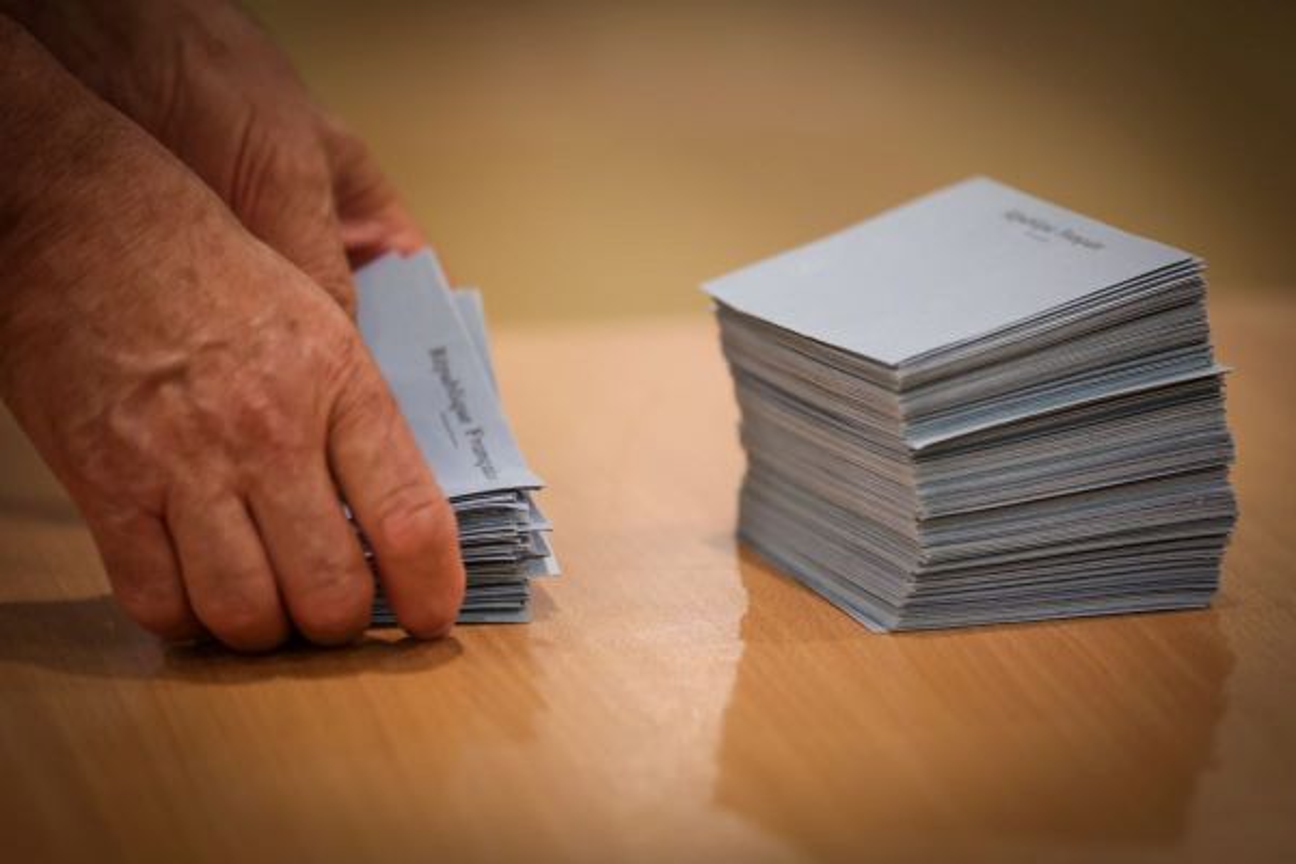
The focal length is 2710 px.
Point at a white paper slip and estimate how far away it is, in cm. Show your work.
Position in the image: (942, 273)
Opposite edges: (718, 299), (1189, 255)
Apparent span = √((1189 − 718)² + (299 − 255)²) = 473 px
True span ≈ 13.5 cm
Distance from the camera = focal length × true span ÷ apparent span = 2710 × 13.5 ÷ 473 = 77.3 cm
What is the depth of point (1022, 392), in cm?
73.4
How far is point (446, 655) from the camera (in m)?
0.731
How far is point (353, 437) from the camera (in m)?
0.719
